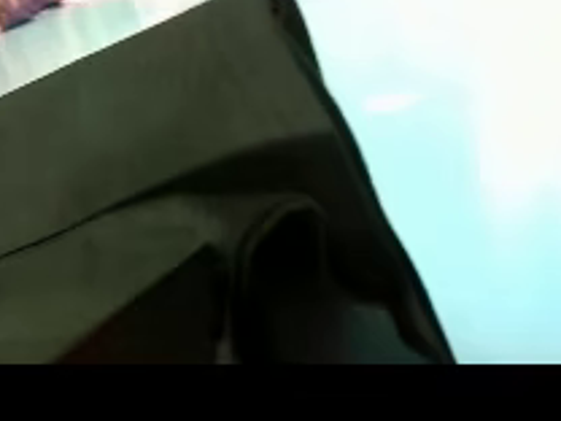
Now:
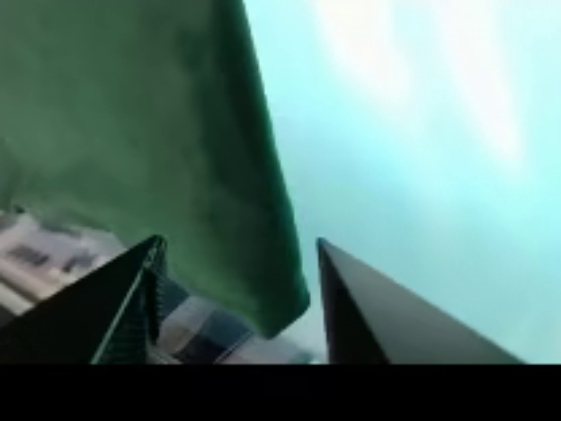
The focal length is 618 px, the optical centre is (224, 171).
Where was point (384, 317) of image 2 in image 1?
on the gripper
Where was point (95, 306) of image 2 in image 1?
on the gripper
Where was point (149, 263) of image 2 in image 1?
on the gripper
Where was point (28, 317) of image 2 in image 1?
on the gripper
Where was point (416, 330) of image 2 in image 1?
on the gripper
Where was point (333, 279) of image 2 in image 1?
on the gripper
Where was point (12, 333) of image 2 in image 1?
on the gripper
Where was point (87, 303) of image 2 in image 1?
on the gripper
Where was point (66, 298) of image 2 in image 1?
on the gripper
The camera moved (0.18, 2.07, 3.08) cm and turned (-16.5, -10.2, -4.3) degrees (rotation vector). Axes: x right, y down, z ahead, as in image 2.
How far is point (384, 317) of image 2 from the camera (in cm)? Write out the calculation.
Same point in image 1: it moves with the camera, so can't triangulate
Depth by eye ≈ 14.9 cm
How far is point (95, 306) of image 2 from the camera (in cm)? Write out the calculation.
Same point in image 1: it moves with the camera, so can't triangulate
Depth by eye ≈ 14.0 cm
